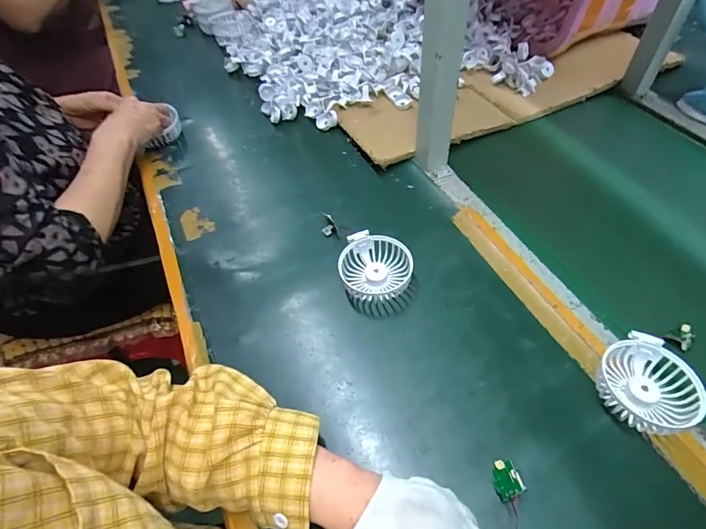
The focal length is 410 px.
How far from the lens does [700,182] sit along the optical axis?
21.57 inches

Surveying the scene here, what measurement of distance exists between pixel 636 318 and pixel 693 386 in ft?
0.465

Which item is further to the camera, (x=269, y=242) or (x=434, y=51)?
(x=269, y=242)

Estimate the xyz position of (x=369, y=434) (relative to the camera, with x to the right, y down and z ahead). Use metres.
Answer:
(0.017, 0.169, 0.405)

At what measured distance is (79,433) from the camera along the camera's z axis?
294mm

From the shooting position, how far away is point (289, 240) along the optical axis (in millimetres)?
578

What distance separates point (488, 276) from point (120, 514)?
1.369 ft

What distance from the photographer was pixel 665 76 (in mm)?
771

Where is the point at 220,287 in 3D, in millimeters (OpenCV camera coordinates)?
(-171, 30, 540)

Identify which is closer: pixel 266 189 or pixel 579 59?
pixel 266 189

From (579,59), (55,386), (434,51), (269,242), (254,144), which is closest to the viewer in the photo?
(55,386)

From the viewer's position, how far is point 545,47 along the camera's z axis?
77.7cm

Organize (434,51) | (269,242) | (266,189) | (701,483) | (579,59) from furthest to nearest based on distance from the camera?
(579,59) → (266,189) → (269,242) → (434,51) → (701,483)

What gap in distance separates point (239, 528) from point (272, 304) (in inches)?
9.31

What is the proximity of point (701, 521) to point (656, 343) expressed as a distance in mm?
154

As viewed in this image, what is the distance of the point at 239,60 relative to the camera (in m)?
0.827

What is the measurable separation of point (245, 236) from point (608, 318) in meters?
0.501

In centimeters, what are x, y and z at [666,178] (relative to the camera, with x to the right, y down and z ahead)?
(44.6, -12.3, 55.8)

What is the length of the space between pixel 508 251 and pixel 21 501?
1.642ft

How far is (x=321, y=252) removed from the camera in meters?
0.554

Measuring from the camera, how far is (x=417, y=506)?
301mm

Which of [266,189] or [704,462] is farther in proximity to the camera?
[266,189]

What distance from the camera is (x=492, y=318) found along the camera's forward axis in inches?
18.34
